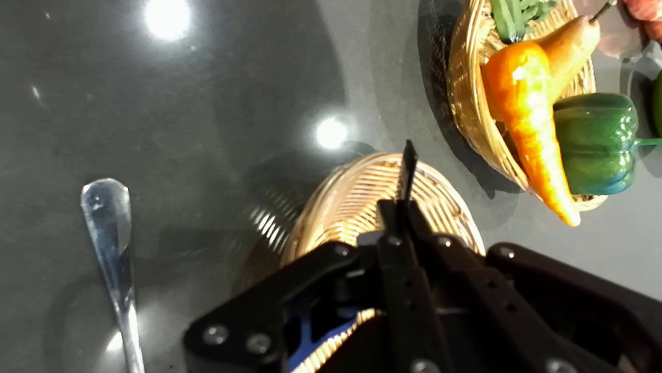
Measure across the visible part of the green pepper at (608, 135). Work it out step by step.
Physical size ≈ 8.2 cm
Edge pixels: (599, 92), (621, 191)
Apparent size = √((621 - 599)² + (191 - 92)²) = 101 px
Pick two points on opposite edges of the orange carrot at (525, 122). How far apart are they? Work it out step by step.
Physical size ≈ 11.1 cm
Edge pixels: (510, 45), (541, 198)
Apparent size = √((541 - 510)² + (198 - 45)²) = 156 px
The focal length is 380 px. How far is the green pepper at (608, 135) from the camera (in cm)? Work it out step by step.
Distance = focal length × physical size / apparent size = 380 × 8.2 / 101 = 30.9 cm
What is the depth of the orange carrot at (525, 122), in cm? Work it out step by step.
Distance = focal length × physical size / apparent size = 380 × 11.1 / 156 = 27.0 cm
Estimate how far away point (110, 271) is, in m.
0.188
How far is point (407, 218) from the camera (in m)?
0.148
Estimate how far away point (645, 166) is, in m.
0.590
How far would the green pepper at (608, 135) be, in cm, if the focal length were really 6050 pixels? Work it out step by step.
Distance = focal length × physical size / apparent size = 6050 × 8.2 / 101 = 491.2 cm
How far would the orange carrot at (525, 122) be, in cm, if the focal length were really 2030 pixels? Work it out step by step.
Distance = focal length × physical size / apparent size = 2030 × 11.1 / 156 = 144.4 cm
